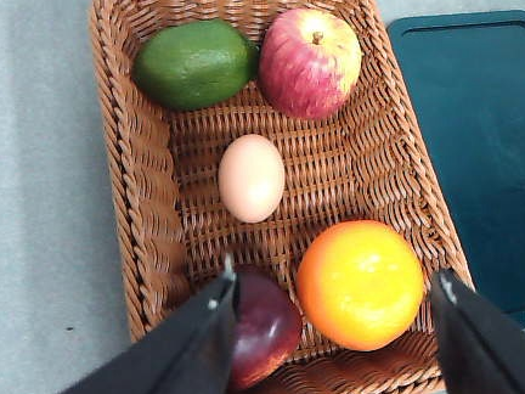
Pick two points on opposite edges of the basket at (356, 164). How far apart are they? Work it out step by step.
Real size: about 19.7 cm
Edge pixels: (109, 161), (412, 110)
Size in pixels = sqrt((412 - 109)^2 + (161 - 110)^2) = 307 px
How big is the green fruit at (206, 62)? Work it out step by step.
Real size: about 8.5 cm
Edge pixels: (132, 79), (258, 51)
Size in pixels = sqrt((258 - 132)^2 + (79 - 51)^2) = 129 px
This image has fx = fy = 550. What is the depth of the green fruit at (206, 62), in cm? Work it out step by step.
Depth = focal length * real size / size in pixels = 550 * 8.5 / 129 = 36.2 cm
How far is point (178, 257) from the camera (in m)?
0.346
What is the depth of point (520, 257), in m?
0.430
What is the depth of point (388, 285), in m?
0.322
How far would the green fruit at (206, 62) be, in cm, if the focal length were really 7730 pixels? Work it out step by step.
Depth = focal length * real size / size in pixels = 7730 * 8.5 / 129 = 509.3 cm
